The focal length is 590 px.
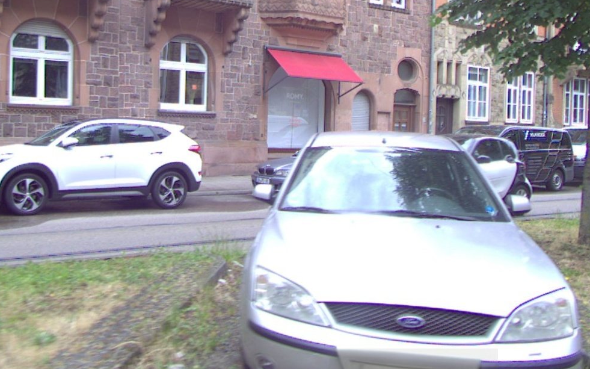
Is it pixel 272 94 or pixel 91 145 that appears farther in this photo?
pixel 272 94

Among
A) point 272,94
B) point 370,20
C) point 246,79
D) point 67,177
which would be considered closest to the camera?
point 67,177

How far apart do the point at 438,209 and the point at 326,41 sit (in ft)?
51.7

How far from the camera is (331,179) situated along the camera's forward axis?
17.1 feet

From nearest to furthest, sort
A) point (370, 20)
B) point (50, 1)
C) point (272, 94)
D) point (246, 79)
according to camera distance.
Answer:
1. point (50, 1)
2. point (246, 79)
3. point (272, 94)
4. point (370, 20)

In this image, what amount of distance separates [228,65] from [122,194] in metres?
6.20

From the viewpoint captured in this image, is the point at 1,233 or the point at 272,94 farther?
the point at 272,94

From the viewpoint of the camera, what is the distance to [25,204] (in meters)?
9.41

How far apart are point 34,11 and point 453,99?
15.7 m

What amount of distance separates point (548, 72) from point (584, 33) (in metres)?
0.48

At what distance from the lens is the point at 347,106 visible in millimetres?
19877

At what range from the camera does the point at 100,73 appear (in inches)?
565

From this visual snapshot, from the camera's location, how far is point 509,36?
751 cm

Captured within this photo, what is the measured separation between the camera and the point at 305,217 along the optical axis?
11.7ft

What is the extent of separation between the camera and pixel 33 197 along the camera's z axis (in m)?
9.48

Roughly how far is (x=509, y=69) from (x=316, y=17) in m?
11.3

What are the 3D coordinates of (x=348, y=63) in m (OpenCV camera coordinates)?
(1.68, -3.75, 19.26)

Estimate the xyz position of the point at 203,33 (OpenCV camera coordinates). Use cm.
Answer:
(-255, -404, 1613)

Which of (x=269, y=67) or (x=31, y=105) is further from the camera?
(x=269, y=67)

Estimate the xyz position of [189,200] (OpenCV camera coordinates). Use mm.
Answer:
(-2046, 311, 11303)

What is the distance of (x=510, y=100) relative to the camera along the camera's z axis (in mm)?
25602

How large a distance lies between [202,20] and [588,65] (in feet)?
36.8

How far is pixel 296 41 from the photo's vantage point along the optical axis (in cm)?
1820
